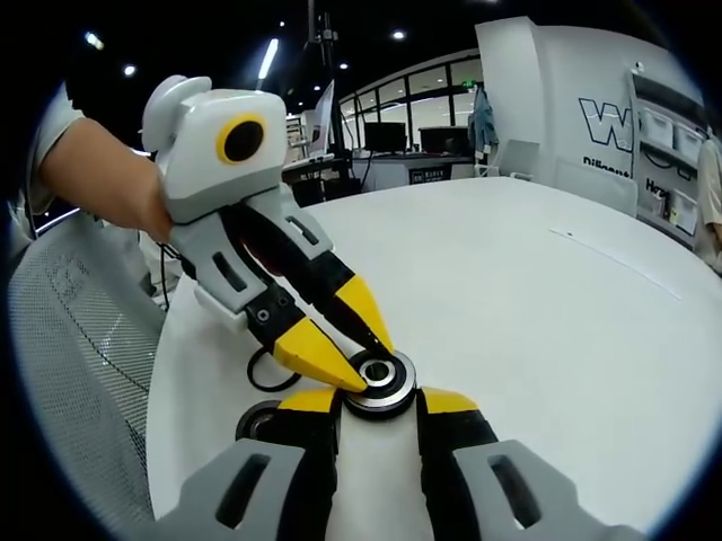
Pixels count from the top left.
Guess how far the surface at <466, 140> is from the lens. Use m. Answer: Roughly 2.201 m.
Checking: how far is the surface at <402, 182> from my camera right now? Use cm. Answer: Roughly 205.0 cm.
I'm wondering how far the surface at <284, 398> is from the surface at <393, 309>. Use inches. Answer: Roughly 4.3 in.
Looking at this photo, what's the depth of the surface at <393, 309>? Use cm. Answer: Roughly 19.6 cm.
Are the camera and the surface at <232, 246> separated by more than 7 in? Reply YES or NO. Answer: NO.
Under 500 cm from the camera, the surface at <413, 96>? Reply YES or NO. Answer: YES.
